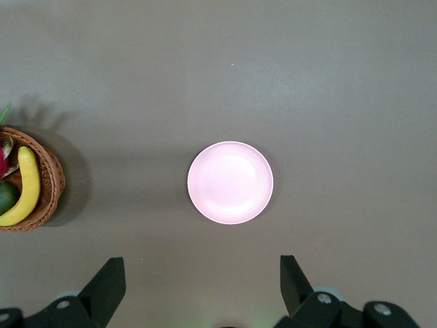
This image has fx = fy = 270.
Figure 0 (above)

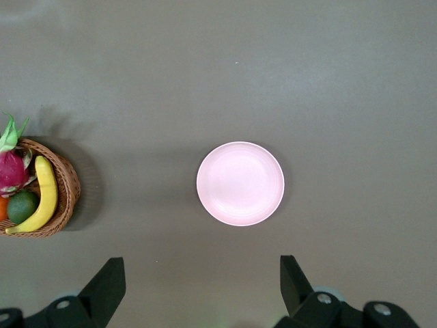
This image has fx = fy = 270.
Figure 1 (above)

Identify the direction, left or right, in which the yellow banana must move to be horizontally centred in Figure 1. Right
